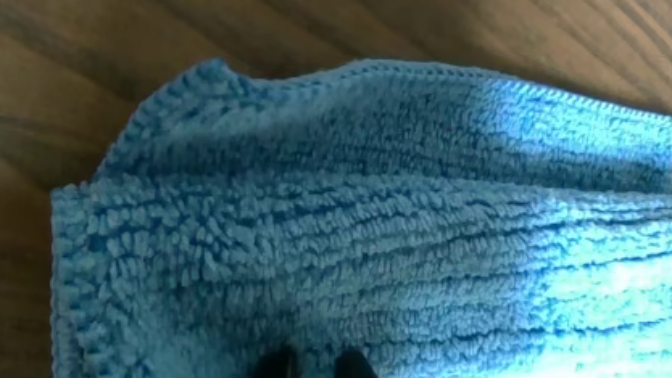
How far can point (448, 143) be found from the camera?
0.109 meters

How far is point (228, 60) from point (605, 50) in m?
0.104

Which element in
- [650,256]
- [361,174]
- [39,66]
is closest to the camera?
[39,66]

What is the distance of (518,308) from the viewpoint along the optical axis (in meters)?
0.111

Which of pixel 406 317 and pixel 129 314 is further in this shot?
pixel 406 317

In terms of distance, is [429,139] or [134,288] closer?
[134,288]

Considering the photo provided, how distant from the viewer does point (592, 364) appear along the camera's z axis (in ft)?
0.417

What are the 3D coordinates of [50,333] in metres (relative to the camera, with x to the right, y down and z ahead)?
(-0.045, 0.023, 0.079)

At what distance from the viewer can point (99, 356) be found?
75mm

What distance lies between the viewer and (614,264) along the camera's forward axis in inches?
4.89

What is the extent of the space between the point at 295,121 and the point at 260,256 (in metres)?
0.023

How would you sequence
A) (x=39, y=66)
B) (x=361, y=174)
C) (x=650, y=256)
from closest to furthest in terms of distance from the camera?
1. (x=39, y=66)
2. (x=361, y=174)
3. (x=650, y=256)

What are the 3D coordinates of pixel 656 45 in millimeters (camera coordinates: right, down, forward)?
(90, -40, 151)

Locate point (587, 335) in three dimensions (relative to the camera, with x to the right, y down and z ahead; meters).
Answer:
(0.058, 0.034, 0.124)

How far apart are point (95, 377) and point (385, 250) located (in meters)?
0.051

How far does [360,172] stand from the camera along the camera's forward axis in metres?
0.098

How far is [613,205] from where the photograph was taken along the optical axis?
0.406 feet

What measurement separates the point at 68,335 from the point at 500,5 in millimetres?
105

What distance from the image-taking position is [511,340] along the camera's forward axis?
0.365ft

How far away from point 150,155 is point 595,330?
0.108 meters

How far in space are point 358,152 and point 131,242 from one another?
1.71 inches

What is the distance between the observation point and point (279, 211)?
0.085m

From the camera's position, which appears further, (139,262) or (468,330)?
(468,330)
